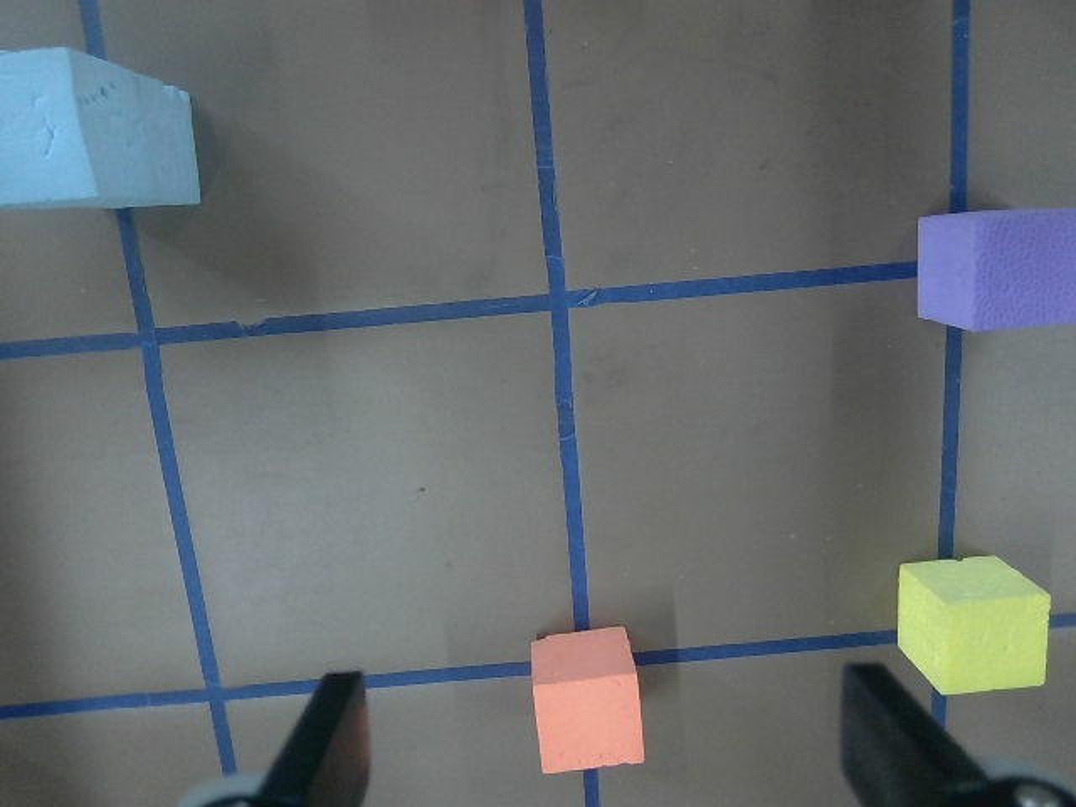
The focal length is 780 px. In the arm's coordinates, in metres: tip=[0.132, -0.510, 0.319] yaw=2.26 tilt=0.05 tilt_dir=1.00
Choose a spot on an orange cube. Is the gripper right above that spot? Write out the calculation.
Orange cube: pixel (584, 676)
Where the gripper would land: (555, 418)
Gap right in the picture ≈ 0.013 m
Gap up in the picture ≈ -0.144 m
Picture right, in the arm's axes = (cos(yaw), sin(yaw)) = (cos(2.26), sin(2.26)) = (-0.636, 0.772)
Picture up, in the arm's axes = (-sin(yaw), cos(yaw)) = (-0.772, -0.636)
Move = gap right * picture right + gap up * picture up = 0.013 * (-0.636, 0.772) + (-0.144) * (-0.772, -0.636) = (0.103, 0.102) m
New position = tip + move = (0.132, -0.510) + (0.103, 0.102) = (0.235, -0.408) m
Distance to move = sqrt(0.103^2 + 0.102^2) = 0.145 m
Lined up (within 0.02 m)? 0.145 >= 0.02, so no
